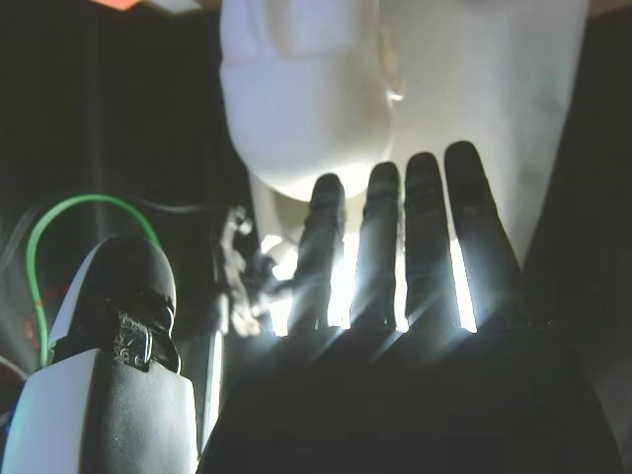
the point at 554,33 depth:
42.0 cm
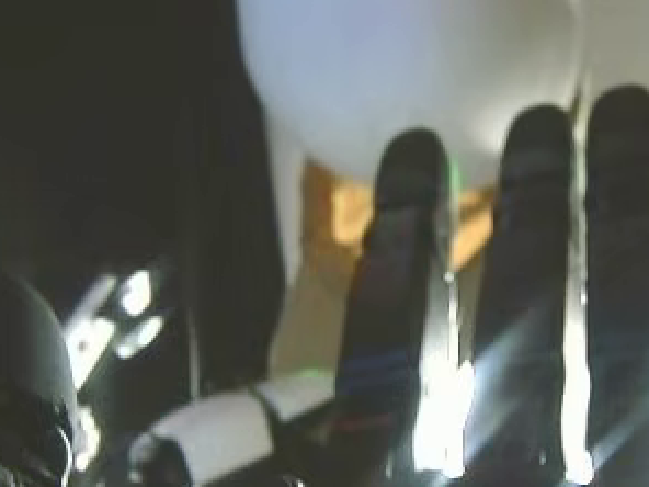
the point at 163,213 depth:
95.3 cm
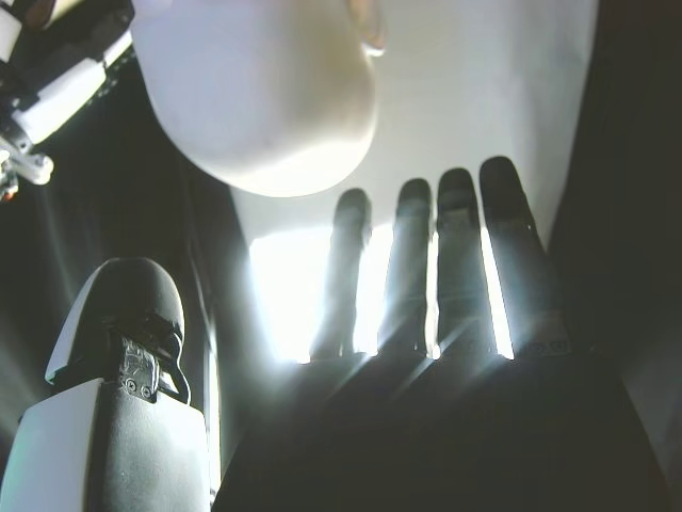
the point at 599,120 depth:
42.7 cm
